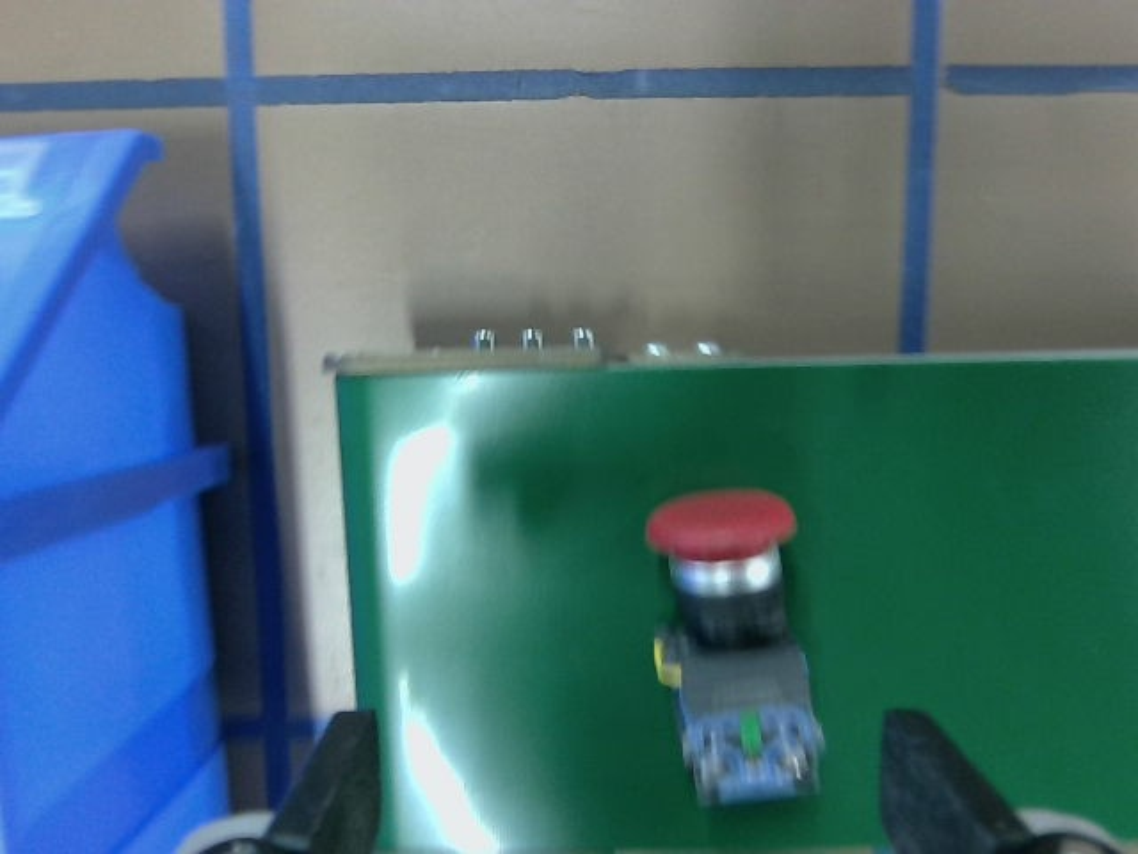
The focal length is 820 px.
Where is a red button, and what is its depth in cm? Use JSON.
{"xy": [729, 523], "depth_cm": 23.2}
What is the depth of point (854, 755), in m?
0.247
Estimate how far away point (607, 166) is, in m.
0.295
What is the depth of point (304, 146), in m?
0.296
